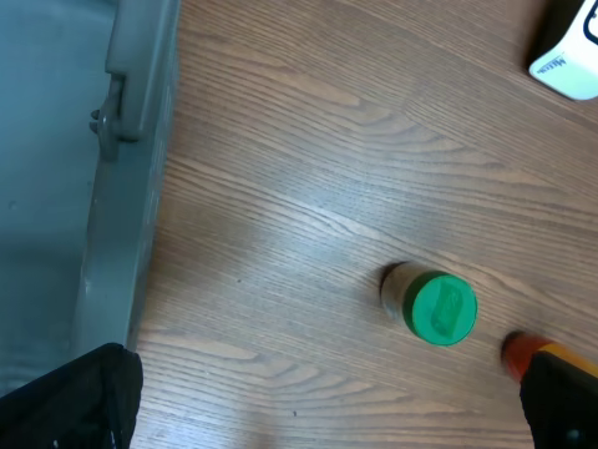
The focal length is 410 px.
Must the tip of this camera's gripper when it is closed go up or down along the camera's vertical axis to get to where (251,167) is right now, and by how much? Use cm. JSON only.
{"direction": "up", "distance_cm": 9.1}

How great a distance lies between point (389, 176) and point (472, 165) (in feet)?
0.331

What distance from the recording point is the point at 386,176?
43.0 centimetres

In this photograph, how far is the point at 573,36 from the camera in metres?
0.386

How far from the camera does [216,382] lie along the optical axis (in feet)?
1.361

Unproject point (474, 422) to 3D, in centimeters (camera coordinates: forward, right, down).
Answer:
(45.9, 20.6, 23.3)

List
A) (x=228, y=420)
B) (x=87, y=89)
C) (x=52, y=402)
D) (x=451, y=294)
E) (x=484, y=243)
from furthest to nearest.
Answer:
(x=484, y=243), (x=228, y=420), (x=87, y=89), (x=451, y=294), (x=52, y=402)

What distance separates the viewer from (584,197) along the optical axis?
0.467 meters

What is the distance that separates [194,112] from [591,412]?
15.41 inches

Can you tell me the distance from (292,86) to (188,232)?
0.179 metres

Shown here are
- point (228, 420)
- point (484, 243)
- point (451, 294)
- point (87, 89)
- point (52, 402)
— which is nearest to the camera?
point (52, 402)

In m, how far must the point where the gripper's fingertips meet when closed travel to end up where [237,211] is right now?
0.325

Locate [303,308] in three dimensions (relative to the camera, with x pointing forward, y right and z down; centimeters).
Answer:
(42.4, 0.5, 8.8)

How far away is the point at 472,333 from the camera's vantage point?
454 mm

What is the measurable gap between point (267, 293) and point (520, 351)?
0.973 ft

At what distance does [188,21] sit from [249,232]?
0.211 m

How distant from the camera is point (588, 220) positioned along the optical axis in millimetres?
469

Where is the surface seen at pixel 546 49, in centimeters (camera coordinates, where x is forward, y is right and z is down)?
(41.7, 26.8, -19.0)

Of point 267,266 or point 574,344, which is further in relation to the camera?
point 574,344

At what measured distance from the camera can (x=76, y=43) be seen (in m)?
0.376

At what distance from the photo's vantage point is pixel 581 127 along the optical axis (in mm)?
462

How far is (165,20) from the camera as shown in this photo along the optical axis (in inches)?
4.83

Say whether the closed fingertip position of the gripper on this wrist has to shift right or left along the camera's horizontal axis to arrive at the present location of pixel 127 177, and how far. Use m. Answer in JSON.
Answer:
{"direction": "left", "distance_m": 0.061}

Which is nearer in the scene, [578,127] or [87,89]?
[87,89]

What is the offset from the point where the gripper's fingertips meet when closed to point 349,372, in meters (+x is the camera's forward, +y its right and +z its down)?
(0.340, 0.049, 0.126)

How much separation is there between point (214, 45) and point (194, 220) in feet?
0.561

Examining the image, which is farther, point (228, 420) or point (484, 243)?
point (484, 243)
